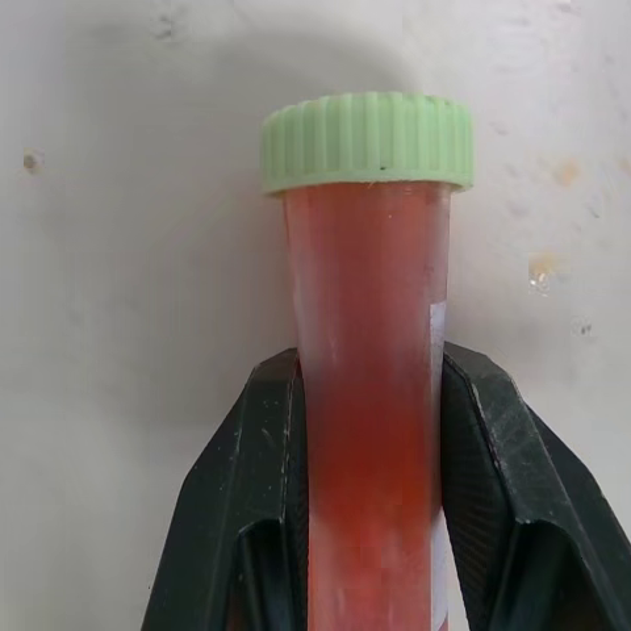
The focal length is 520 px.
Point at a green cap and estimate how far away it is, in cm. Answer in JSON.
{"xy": [368, 137], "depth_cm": 6.9}
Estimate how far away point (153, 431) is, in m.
0.110
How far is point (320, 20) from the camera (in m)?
0.095
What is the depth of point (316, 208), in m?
0.075
